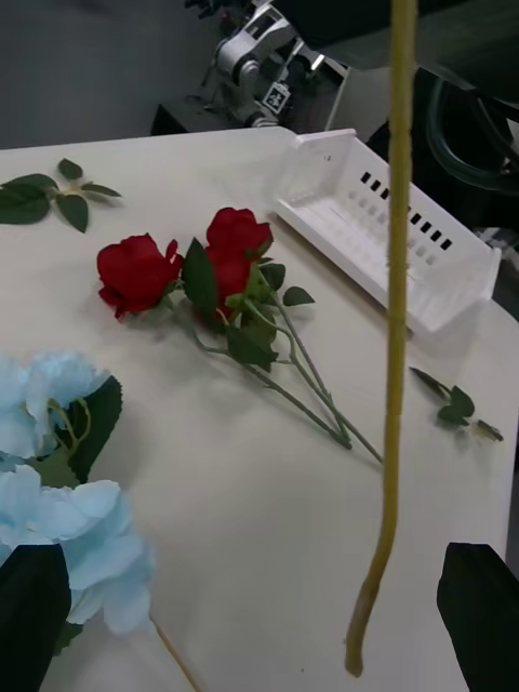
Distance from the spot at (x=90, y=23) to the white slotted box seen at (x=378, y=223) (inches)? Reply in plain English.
~119 inches

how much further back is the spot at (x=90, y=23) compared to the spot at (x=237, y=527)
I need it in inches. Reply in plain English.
by 96 inches

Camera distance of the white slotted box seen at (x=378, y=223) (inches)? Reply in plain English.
The white slotted box seen at (x=378, y=223) sits about 33 inches away.

